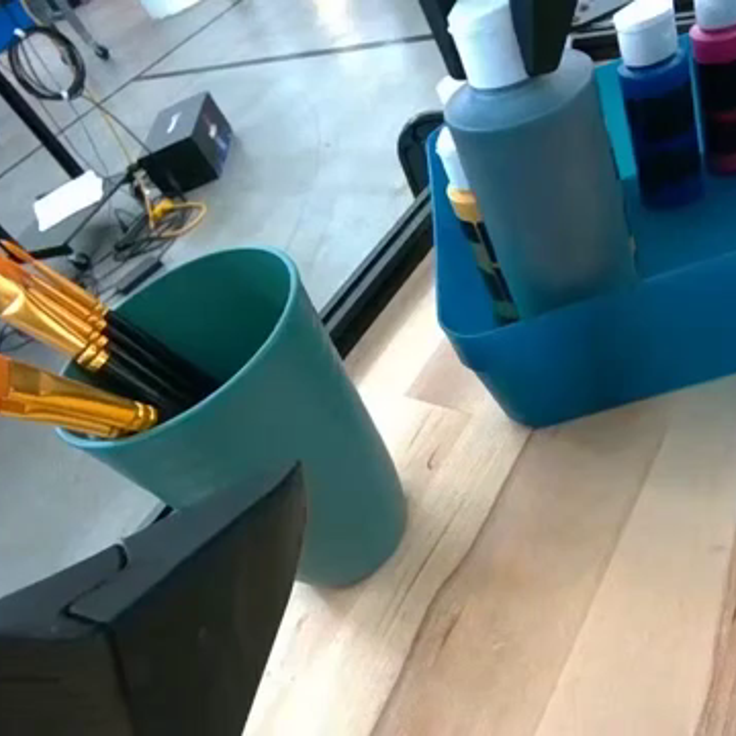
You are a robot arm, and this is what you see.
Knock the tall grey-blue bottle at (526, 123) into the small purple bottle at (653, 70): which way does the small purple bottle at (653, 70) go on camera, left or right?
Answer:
Right.
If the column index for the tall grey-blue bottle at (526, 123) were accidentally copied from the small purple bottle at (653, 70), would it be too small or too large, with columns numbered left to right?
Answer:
Too large.
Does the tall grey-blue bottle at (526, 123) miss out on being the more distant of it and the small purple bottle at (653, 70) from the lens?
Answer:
Yes.
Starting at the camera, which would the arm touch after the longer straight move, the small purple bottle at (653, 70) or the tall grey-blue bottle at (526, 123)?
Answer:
The small purple bottle.
